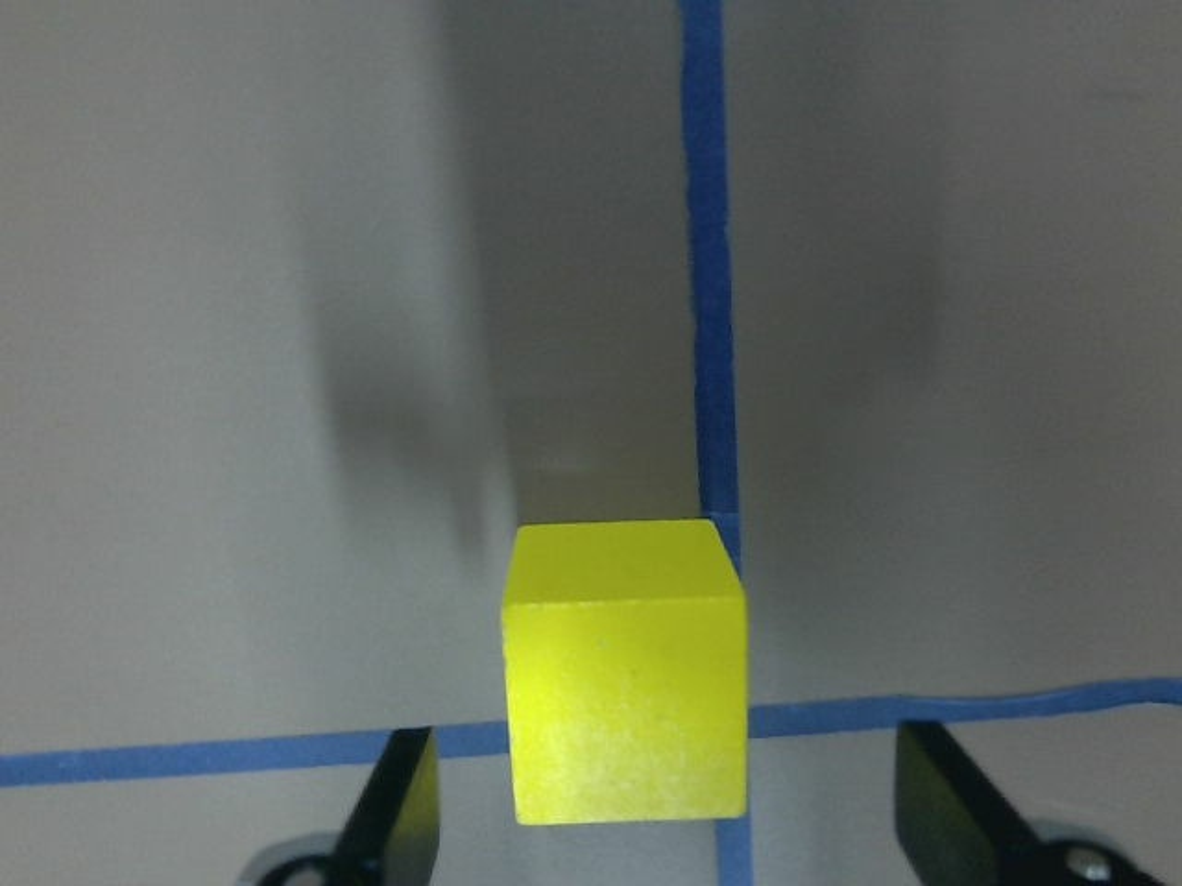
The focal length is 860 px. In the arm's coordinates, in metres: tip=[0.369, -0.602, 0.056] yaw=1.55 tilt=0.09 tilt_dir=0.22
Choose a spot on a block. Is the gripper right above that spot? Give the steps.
Block: at (630, 691)
Going straight down, the gripper lands at: (655, 708)
Error right in the image ≈ -0.005 m
Error up in the image ≈ 0.004 m
Image right, in the arm's axes = (cos(yaw), sin(yaw)) = (cos(1.55), sin(1.55)) = (0.021, 1.000)
Image up, in the arm's axes = (-sin(yaw), cos(yaw)) = (-1.000, 0.021)
Move = error right × image right + error up × image up = -0.005 × (0.021, 1.000) + 0.004 × (-1.000, 0.021) = (-0.004, -0.005) m
New position = tip + move = (0.369, -0.602) + (-0.004, -0.005) = (0.365, -0.607) m
Length of the move = √((-0.004)² + (-0.005)²) = 0.006 m
Lined up (within 0.02 m)? 0.006 < 0.02, so yes
